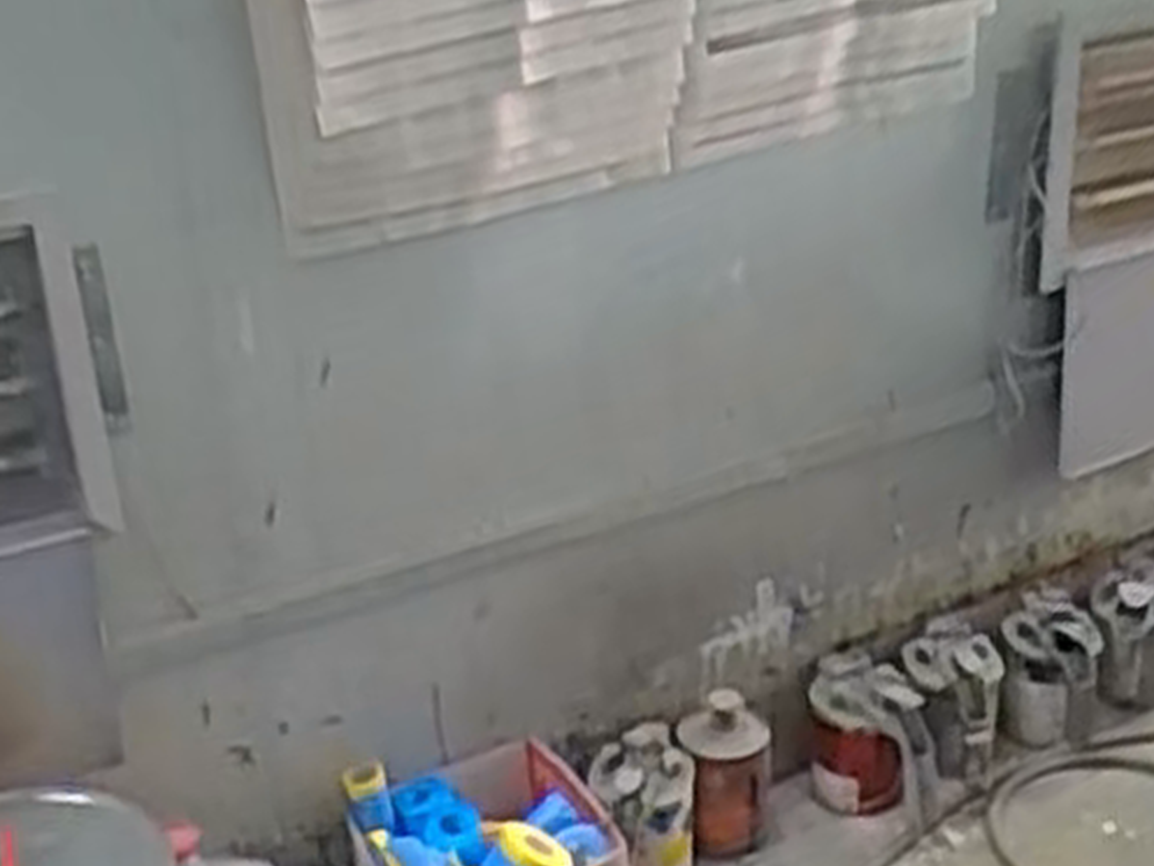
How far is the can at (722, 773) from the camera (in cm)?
190.2
